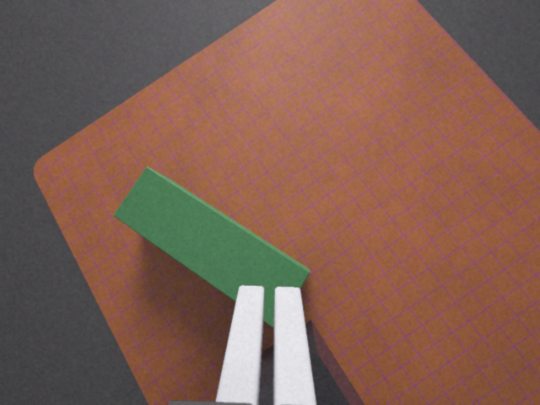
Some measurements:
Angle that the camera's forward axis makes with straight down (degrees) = 11°
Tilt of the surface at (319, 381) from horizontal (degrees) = 0°
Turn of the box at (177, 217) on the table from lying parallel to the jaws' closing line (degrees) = 31°
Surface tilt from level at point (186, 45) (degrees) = 0°
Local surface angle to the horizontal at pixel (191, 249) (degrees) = 0°
